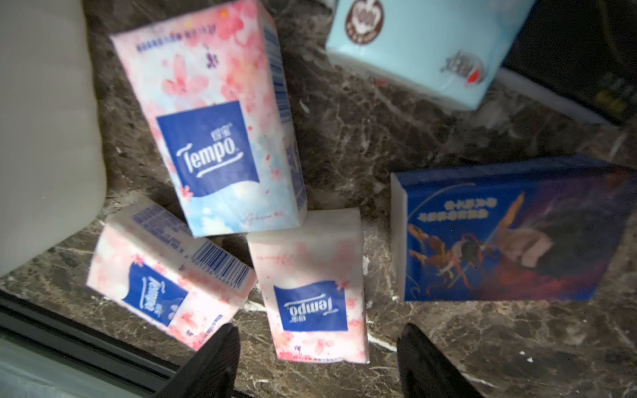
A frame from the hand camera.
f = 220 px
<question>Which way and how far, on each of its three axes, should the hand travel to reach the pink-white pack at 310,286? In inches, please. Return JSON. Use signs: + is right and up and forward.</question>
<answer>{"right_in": -0.1, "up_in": 0.4, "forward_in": 0.6}</answer>
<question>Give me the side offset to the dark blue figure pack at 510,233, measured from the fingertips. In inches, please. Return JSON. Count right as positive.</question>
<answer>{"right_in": 2.8}</answer>
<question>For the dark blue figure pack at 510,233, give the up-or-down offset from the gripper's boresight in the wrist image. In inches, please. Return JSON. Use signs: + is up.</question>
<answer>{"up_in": 1.6}</answer>
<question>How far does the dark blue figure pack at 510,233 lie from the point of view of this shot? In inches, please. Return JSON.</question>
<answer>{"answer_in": 3.3}</answer>
